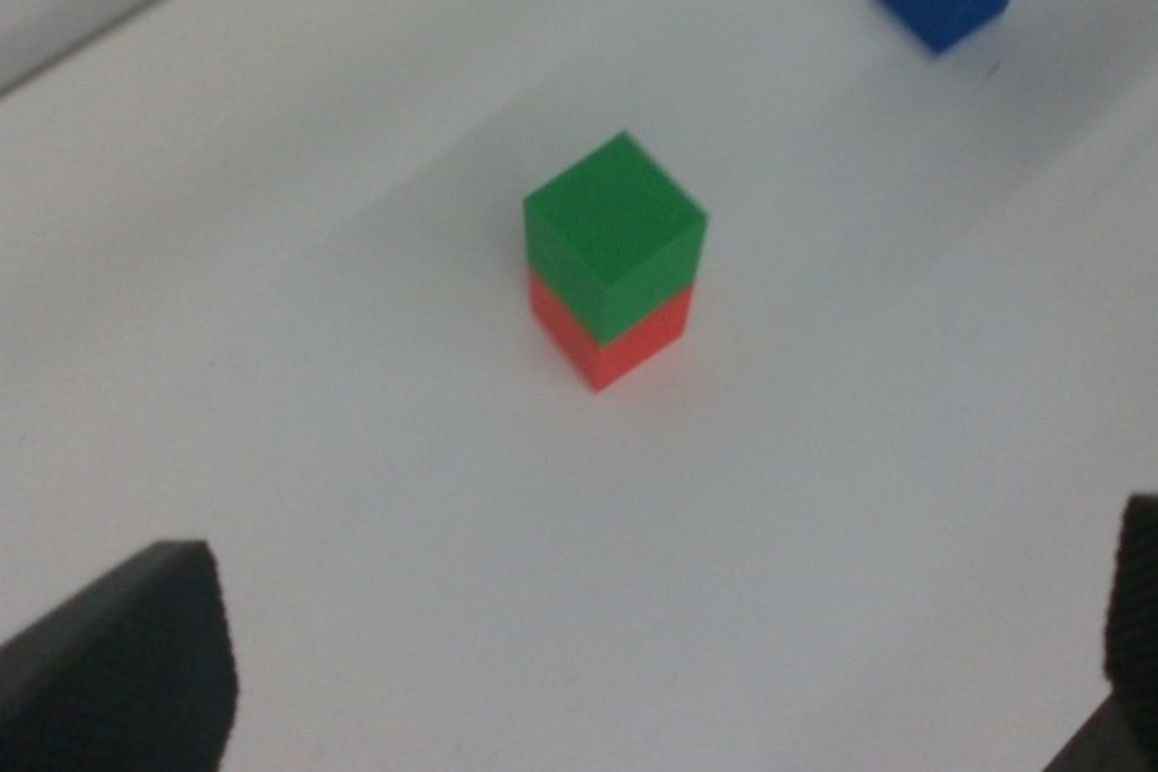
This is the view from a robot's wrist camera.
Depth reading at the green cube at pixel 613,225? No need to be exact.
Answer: 17 inches
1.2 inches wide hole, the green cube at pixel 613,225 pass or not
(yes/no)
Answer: no
